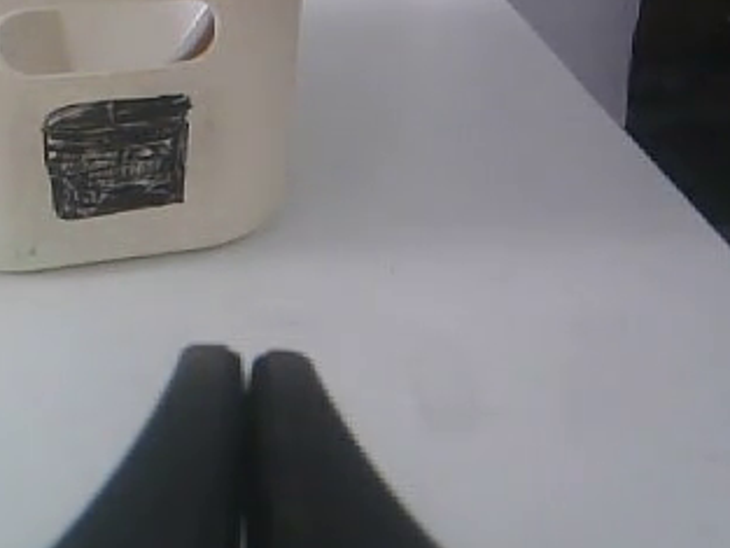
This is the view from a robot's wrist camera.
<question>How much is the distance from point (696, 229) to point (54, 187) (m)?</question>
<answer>0.262</answer>
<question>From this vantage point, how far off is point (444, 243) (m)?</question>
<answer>0.481</answer>
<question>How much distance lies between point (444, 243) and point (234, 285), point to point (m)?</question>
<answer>0.090</answer>
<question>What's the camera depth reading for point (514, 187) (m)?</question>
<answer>0.518</answer>
